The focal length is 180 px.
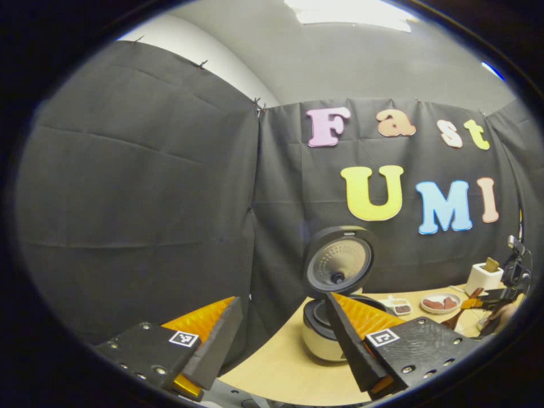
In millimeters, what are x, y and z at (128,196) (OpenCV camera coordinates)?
(-513, -33, 498)

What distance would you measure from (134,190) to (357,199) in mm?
1034

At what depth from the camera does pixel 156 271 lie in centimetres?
55.6

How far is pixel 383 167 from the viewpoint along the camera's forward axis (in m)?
0.86

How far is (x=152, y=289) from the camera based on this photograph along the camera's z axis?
51.8 centimetres

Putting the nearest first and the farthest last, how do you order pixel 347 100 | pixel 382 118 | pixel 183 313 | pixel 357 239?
pixel 357 239
pixel 183 313
pixel 382 118
pixel 347 100

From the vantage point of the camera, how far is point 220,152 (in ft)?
3.10

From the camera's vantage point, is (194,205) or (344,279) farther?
(194,205)

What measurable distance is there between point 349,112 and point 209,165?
1.00m

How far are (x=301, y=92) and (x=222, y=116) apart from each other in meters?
2.57

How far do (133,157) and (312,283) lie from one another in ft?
2.64

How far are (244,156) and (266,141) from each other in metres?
0.23

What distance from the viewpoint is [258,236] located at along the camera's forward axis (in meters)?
1.10

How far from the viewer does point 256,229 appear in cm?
111.9

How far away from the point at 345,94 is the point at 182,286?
3.54 meters

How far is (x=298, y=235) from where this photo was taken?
101.1 cm

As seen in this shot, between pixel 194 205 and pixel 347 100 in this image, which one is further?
pixel 347 100

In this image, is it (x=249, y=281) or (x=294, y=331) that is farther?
(x=249, y=281)

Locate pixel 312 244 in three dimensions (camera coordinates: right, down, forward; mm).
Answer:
(113, 129, 486)

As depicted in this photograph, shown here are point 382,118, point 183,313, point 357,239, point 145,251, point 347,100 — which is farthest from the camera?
point 347,100

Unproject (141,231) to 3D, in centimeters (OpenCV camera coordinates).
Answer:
(-48.2, 11.2, 53.7)

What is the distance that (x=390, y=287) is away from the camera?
0.74 meters

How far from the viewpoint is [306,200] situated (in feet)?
3.37
